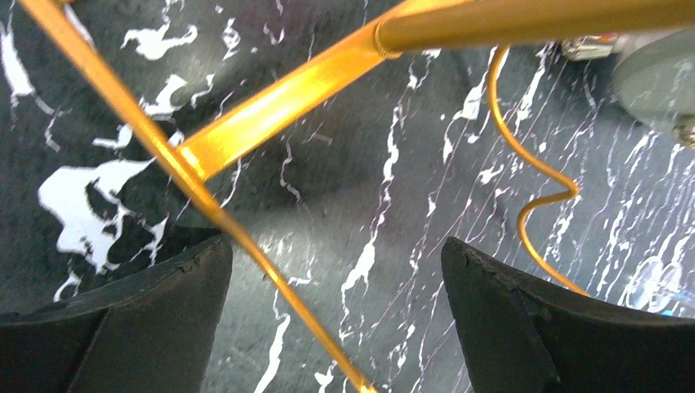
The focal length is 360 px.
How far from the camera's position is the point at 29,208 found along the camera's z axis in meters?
0.115

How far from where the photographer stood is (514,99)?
8.45 inches

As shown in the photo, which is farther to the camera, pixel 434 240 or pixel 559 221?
pixel 559 221

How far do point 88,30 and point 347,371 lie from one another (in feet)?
0.660

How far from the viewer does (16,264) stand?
0.117 metres

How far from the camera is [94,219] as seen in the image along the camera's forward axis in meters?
0.125

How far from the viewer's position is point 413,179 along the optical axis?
0.193 metres

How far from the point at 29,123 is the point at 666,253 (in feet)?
1.927

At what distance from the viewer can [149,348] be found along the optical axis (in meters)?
0.085

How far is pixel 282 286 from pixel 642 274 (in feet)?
1.411

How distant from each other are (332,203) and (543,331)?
0.365ft

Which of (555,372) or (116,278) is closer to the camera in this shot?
(555,372)

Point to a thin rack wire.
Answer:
[247, 246]

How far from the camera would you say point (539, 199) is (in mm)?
254

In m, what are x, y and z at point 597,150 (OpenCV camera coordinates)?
(0.204, -0.040, 0.278)

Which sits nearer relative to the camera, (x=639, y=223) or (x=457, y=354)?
(x=457, y=354)

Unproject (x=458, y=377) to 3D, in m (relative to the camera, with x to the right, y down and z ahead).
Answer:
(0.090, 0.135, 0.269)

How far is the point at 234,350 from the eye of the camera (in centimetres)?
16.7
